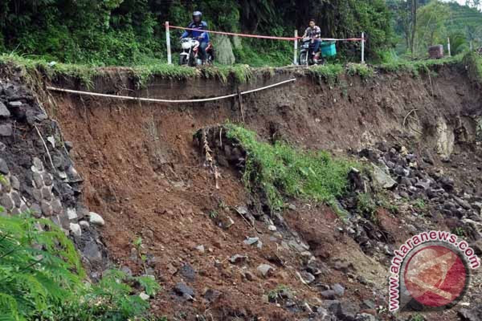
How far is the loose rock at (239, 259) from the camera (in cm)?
749.2
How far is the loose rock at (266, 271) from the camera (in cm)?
756.2
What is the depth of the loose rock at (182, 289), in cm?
632.8
